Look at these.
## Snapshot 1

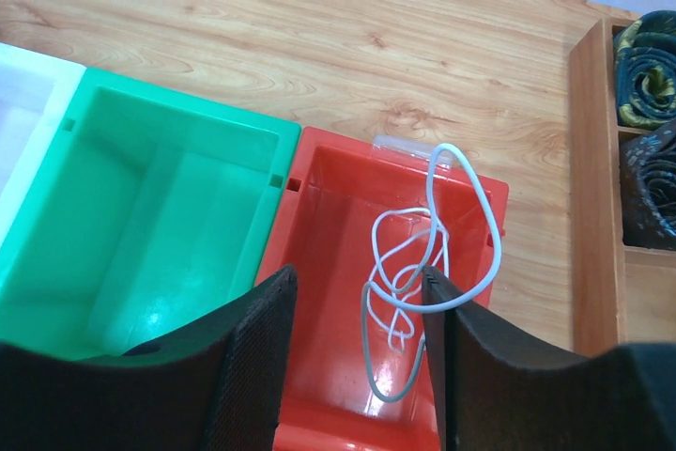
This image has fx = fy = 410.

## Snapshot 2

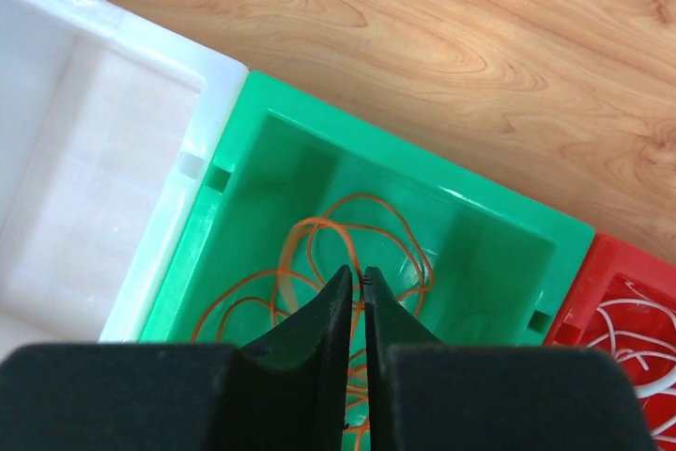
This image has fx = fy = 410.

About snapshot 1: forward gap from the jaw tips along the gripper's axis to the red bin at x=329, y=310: 51 millimetres
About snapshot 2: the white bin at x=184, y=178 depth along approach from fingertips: 9 millimetres
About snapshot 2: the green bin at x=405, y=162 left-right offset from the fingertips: 15 millimetres to the right
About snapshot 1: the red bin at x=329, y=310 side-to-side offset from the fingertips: 27 millimetres to the left
